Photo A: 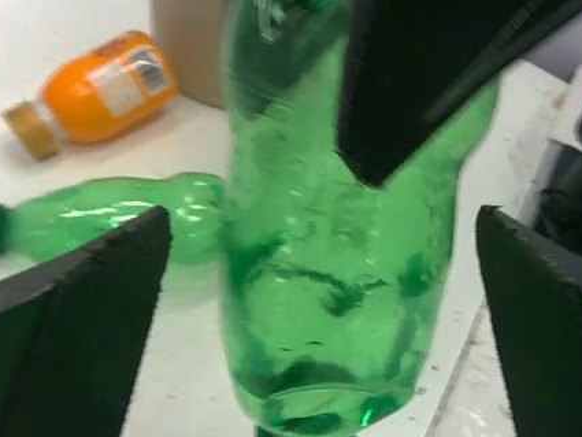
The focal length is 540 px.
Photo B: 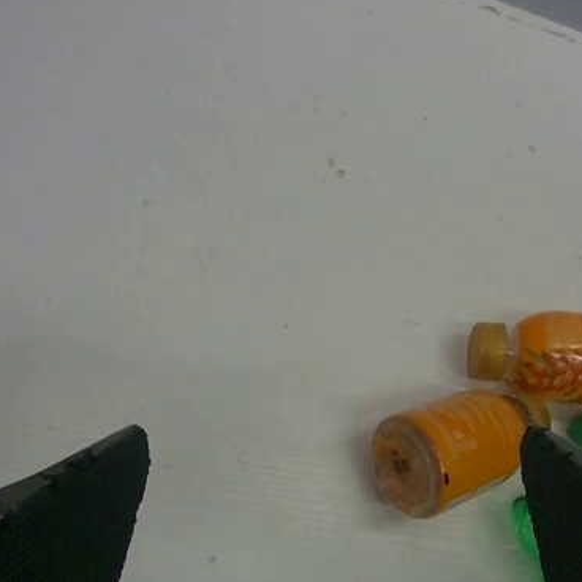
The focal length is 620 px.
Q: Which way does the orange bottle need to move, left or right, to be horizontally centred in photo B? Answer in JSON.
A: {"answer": "left"}
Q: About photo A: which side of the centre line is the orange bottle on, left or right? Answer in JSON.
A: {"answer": "left"}
